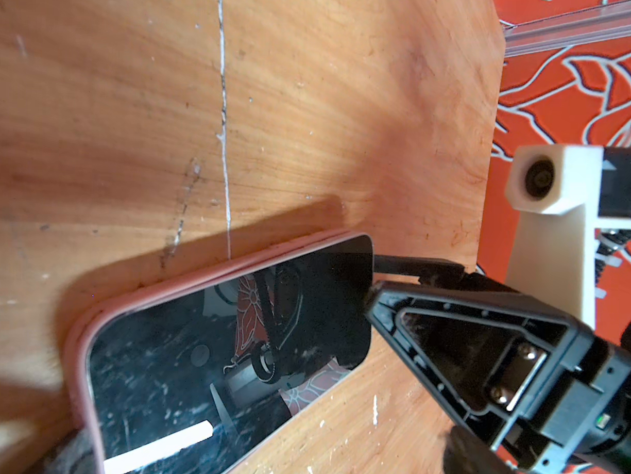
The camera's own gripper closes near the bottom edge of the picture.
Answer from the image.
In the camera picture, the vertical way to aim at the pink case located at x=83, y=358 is up.
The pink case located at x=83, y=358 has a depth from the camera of 9.3cm.
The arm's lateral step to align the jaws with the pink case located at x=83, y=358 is 4.8cm to the left.
